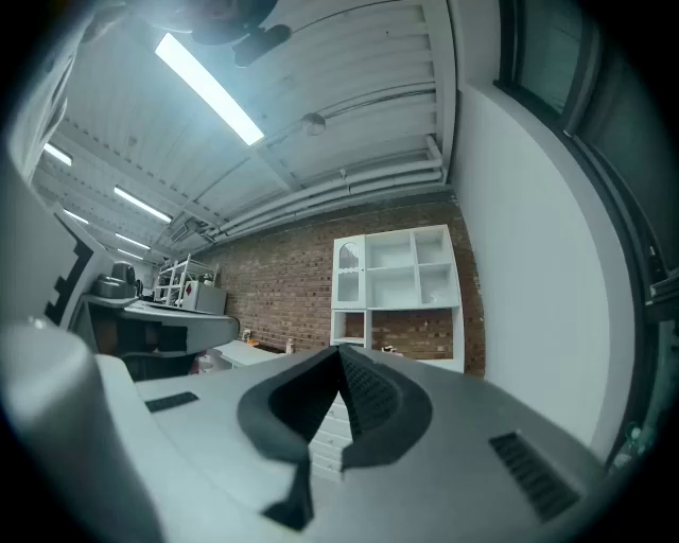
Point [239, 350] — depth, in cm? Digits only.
148.6

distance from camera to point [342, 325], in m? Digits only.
1.413

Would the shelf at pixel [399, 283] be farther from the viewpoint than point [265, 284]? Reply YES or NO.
NO

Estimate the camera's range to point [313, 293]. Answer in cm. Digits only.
176.1

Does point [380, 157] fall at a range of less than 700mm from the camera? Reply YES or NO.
NO

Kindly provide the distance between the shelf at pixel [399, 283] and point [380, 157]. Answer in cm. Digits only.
142.4

